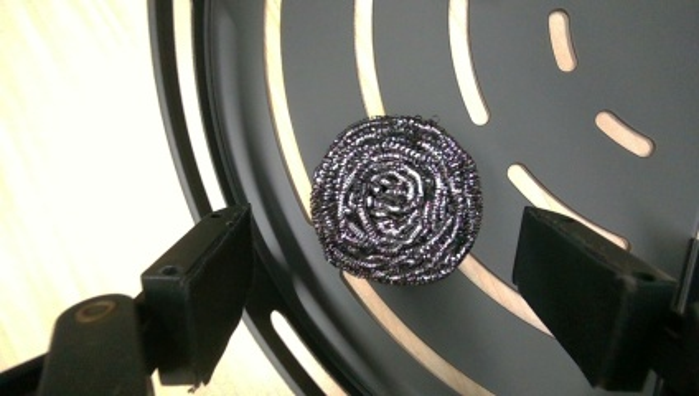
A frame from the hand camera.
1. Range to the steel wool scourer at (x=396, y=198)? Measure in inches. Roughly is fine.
about 5 inches
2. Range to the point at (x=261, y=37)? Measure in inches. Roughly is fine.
about 6 inches
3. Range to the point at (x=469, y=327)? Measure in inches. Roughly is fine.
about 6 inches
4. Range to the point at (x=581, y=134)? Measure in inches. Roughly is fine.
about 6 inches
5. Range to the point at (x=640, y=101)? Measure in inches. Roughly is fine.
about 6 inches
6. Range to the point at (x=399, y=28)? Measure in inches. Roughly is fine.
about 6 inches
